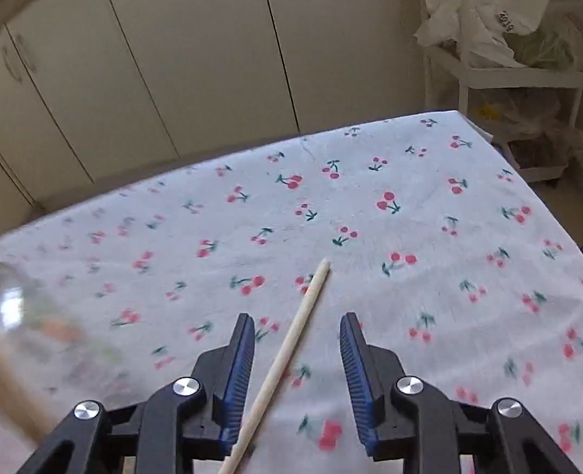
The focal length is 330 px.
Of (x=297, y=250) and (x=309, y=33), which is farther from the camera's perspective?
(x=309, y=33)

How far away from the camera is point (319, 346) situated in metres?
0.14

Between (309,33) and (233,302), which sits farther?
(309,33)

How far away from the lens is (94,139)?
891mm

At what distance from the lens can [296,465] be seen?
0.11 meters

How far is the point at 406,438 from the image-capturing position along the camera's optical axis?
0.06 m

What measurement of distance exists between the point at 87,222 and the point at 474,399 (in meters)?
0.30

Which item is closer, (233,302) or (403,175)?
(233,302)

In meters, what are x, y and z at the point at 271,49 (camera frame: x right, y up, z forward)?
(-0.050, 0.451, 0.713)

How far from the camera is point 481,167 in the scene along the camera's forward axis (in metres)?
0.19

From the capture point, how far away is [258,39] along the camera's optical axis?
69.1 centimetres

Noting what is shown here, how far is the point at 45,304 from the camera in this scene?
0.20m

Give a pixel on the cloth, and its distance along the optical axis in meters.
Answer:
(403, 215), 0.181 meters

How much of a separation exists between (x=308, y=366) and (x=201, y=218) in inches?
4.90

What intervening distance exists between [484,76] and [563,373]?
57.1 cm

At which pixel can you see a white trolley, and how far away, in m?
(524, 78), 0.472 m

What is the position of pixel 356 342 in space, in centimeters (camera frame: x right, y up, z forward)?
(2.0, -3.3, 9.9)

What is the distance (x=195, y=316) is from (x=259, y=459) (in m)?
0.08

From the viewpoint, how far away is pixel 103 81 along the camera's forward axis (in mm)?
745
